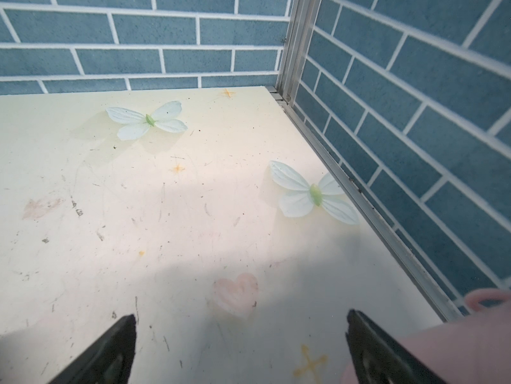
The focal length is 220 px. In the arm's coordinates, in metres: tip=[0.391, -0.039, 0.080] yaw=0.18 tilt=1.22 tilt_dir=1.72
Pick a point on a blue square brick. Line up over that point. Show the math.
Blue square brick: at (479, 93)
Spot straight below the gripper: (229, 354)
Error right in the image ≈ 0.222 m
Error up in the image ≈ 0.177 m
Image right, in the arm's axes = (cos(yaw), sin(yaw)) = (cos(0.18), sin(0.18)) = (0.984, 0.179)
Image up, in the arm's axes = (-sin(yaw), cos(yaw)) = (-0.179, 0.984)
Move = error right × image right + error up × image up = 0.222 × (0.984, 0.179) + 0.177 × (-0.179, 0.984) = (0.187, 0.214) m
New position = tip + move = (0.391, -0.039) + (0.187, 0.214) = (0.578, 0.175) m
Distance to move = √(0.187² + 0.214²) = 0.284 m
Lined up to begin with (within 0.02 m)? 0.284 ≥ 0.02, so no
